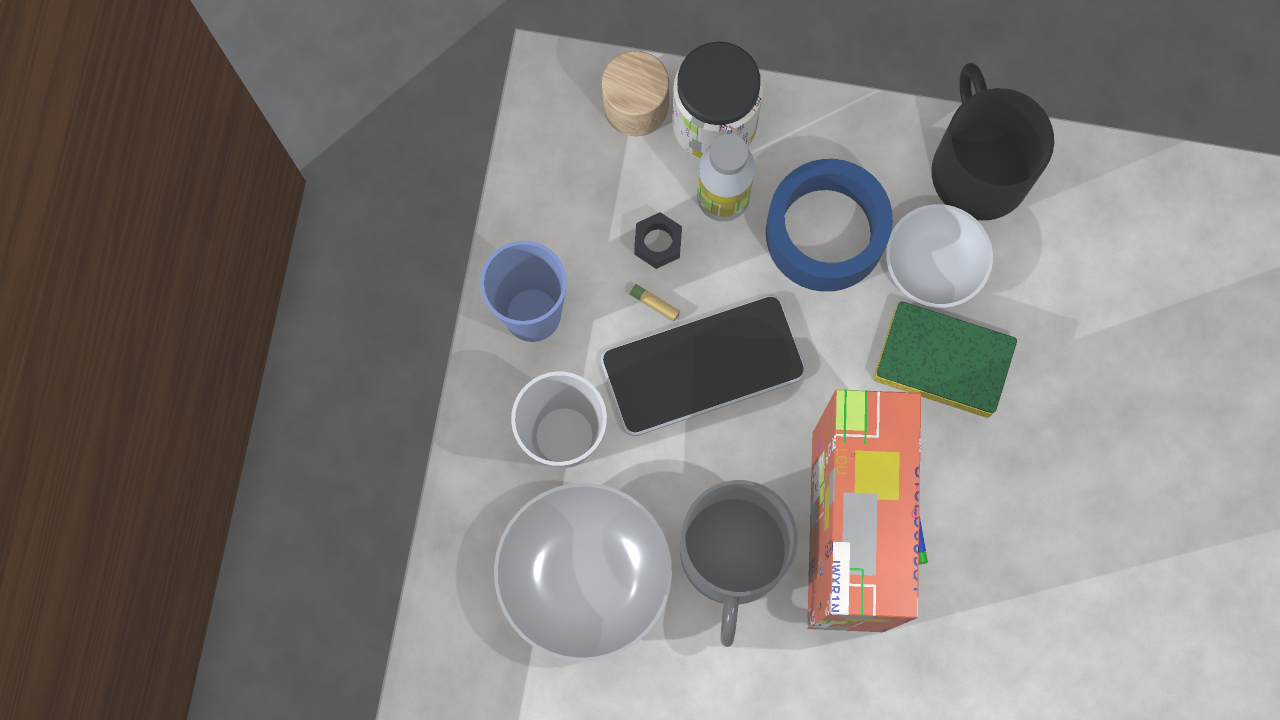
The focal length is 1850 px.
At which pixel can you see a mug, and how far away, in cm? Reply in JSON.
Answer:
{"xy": [991, 149], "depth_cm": 157.4}

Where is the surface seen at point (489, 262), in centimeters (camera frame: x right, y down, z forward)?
(-11.8, -7.6, 144.5)

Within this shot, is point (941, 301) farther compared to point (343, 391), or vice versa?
point (343, 391)

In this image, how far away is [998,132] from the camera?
62.08 inches

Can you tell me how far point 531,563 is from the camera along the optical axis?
1.504m

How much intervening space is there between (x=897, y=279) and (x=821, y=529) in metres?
0.247

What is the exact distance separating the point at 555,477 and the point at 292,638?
765mm

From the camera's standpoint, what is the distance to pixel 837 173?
5.004ft

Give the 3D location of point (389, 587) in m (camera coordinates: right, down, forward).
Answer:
(-0.296, 0.269, 2.183)

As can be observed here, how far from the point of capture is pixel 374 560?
7.183 feet

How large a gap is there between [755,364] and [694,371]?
0.051 m

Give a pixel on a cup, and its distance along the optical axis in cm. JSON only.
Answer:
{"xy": [525, 289], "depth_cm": 155.0}

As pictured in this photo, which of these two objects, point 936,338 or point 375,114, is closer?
point 936,338

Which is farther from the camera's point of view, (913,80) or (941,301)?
(913,80)

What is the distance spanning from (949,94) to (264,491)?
97.0 centimetres

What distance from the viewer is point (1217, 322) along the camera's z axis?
5.076 ft

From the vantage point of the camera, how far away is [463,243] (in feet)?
7.429

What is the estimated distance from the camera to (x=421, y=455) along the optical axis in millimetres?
2214

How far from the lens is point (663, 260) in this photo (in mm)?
1543
